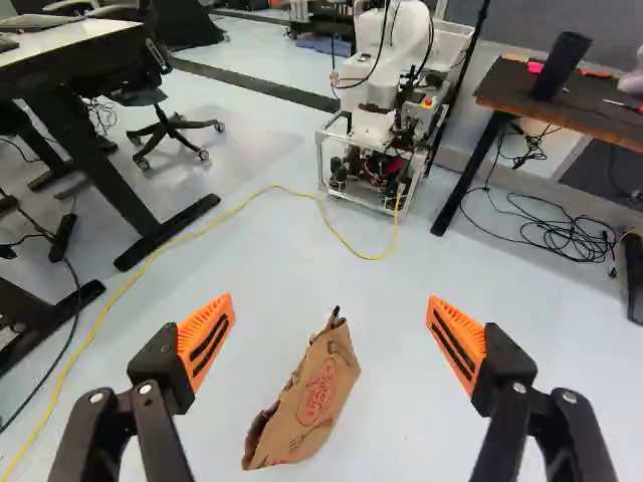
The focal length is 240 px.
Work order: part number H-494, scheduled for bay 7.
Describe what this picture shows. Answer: A robot gripper with orange fingertips is held above a pale floor in a workspace with desks, cables and a white robot-like machine in the background.
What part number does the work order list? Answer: The work order lists part number H-494.
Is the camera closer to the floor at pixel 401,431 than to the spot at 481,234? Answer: Yep.
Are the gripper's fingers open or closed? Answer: Open
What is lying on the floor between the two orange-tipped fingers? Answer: A crumpled brown paper bag
